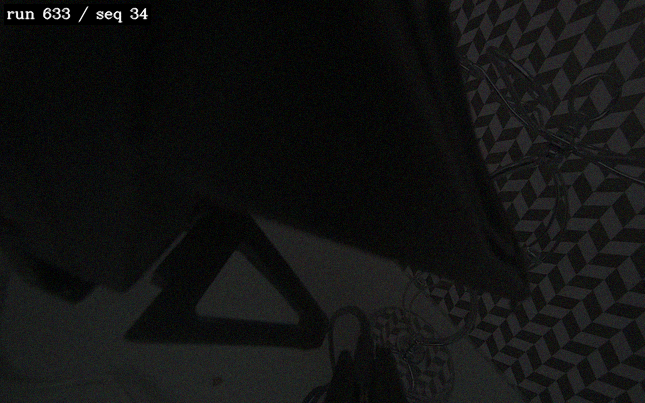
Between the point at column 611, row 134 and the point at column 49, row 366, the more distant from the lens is the point at column 611, row 134.
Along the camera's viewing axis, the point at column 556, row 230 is 33 centimeters out.
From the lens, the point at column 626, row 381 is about 27 centimeters away.
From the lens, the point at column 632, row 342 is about 27 centimeters away.
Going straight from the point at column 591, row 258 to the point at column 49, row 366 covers 61 centimeters.
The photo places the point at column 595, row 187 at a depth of 30 centimeters.
